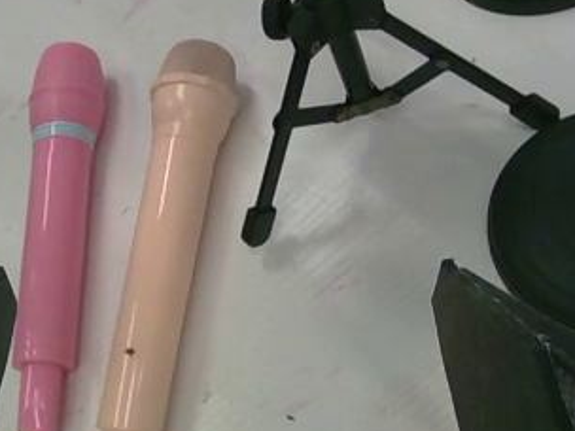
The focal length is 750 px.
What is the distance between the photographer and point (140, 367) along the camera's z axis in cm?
35.0

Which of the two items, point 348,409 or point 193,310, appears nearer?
point 348,409

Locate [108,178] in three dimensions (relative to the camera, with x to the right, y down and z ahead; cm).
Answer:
(-10.9, -2.2, 44.6)

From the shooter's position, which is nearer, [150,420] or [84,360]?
[150,420]

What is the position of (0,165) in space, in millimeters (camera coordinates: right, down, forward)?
(-190, -33, 483)

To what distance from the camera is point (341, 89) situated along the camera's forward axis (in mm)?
417

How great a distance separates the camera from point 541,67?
1.244 feet

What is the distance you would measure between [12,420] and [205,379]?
0.115m

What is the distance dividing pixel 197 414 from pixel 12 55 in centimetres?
31.3

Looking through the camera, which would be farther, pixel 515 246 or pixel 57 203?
pixel 57 203

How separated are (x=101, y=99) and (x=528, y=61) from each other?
248mm

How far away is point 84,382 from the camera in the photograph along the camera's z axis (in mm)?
392

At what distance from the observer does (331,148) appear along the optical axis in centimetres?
40.1

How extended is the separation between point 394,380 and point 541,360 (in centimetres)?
24.6

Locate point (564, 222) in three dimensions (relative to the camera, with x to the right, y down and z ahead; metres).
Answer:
(0.119, 0.003, 0.326)

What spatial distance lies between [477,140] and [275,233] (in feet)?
0.370

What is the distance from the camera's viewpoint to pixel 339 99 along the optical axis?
0.413 metres

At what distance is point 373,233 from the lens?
0.372m

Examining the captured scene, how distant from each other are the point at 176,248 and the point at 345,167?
98mm

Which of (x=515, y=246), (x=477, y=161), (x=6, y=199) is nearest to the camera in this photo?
(x=515, y=246)

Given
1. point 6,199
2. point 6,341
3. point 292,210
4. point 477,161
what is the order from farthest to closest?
point 6,199 → point 292,210 → point 477,161 → point 6,341

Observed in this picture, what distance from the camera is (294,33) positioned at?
326 millimetres

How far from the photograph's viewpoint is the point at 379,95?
1.210ft
